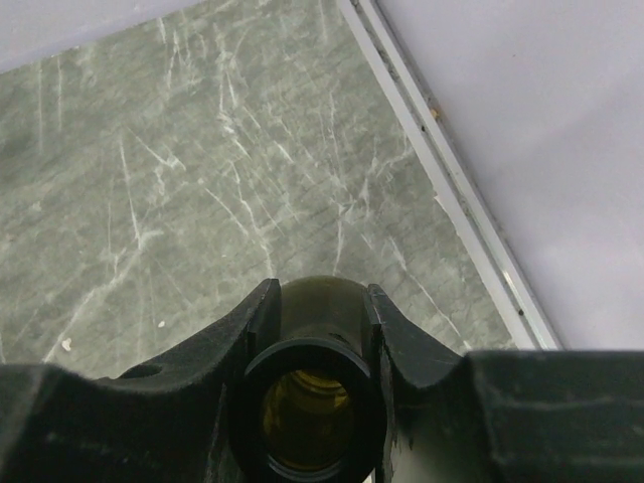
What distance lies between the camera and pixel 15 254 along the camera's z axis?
1.224ft

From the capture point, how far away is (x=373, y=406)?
0.296 feet

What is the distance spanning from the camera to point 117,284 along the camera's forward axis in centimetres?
37.1

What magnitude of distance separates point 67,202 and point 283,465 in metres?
0.37

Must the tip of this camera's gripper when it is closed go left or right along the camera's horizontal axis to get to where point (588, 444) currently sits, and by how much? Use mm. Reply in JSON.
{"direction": "right", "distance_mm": 18}

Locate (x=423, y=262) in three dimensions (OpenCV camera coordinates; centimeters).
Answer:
(8.9, 1.8, 38.1)

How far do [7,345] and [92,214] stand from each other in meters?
0.12

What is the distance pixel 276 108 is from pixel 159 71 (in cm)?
11.3

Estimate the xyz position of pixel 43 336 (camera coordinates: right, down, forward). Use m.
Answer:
(-0.226, 0.077, 0.362)

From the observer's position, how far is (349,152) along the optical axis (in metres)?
0.40

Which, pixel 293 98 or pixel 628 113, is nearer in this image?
pixel 628 113

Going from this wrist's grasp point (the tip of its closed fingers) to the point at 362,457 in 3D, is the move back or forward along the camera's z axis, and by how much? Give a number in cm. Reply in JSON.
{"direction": "back", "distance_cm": 6.1}

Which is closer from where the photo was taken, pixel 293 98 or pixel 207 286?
pixel 207 286

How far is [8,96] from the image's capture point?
0.40 meters

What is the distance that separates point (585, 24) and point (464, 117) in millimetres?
164

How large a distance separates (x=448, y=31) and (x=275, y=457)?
1.236ft

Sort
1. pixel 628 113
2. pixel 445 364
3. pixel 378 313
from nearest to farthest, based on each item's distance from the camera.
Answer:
pixel 445 364
pixel 378 313
pixel 628 113

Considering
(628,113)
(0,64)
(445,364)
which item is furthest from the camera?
(0,64)

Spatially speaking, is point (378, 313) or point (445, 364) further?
point (378, 313)

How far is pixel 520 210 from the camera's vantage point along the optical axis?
0.38 meters

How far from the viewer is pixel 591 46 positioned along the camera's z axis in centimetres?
24.1

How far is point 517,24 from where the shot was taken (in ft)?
0.95

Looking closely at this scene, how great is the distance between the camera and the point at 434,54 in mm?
406

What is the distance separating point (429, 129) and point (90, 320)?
0.34 meters

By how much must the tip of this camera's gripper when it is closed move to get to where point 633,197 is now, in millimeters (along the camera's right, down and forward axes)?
(191, -45, 109)

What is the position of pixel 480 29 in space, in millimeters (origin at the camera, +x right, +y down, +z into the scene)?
(122, -163, 327)

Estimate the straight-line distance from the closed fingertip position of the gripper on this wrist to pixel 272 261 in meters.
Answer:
0.23
